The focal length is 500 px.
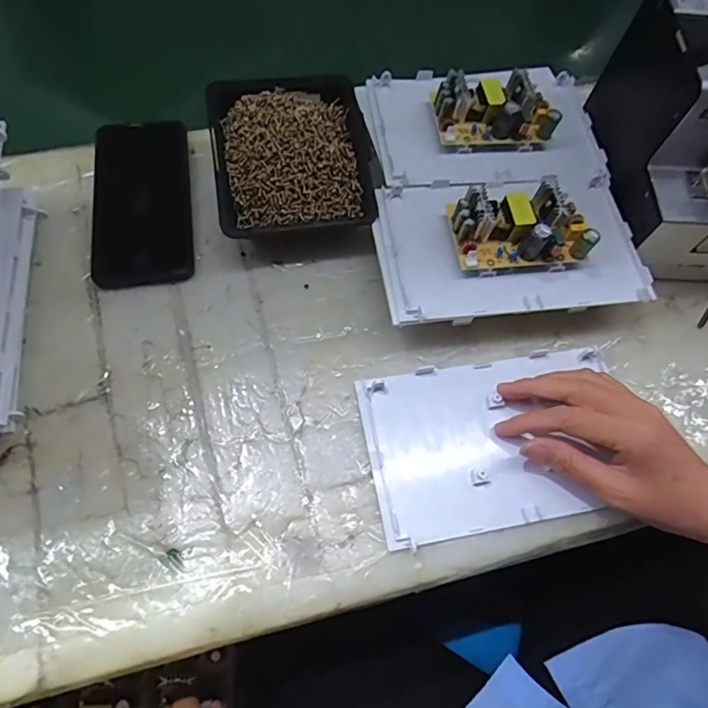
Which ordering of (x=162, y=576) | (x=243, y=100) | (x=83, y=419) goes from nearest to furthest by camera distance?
(x=162, y=576), (x=83, y=419), (x=243, y=100)

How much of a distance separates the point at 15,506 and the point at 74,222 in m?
0.23

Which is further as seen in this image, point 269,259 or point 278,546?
point 269,259

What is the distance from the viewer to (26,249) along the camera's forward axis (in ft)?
1.27

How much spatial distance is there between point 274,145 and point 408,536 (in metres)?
0.30

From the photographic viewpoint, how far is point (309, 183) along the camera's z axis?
0.39 m

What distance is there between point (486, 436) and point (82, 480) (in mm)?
278

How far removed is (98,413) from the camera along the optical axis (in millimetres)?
354

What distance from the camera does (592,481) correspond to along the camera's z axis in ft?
1.07

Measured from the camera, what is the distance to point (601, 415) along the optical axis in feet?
1.07

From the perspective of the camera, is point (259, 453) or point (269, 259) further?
point (269, 259)

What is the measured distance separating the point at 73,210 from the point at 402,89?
1.001 feet

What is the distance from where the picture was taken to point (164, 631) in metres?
0.30

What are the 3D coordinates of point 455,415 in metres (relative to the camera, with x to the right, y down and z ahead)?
(0.075, 0.045, 0.372)

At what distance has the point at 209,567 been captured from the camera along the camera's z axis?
1.039 ft

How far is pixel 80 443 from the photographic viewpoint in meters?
0.34

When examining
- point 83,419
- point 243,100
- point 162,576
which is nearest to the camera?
point 162,576

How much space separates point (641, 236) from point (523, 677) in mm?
390

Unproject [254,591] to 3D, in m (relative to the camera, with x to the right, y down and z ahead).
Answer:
(-0.062, 0.147, 0.313)

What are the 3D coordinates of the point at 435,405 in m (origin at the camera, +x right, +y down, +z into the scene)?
(0.061, 0.038, 0.374)

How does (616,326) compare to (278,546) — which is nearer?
(278,546)

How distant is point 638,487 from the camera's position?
31.5 centimetres

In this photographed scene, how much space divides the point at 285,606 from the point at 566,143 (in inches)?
16.89
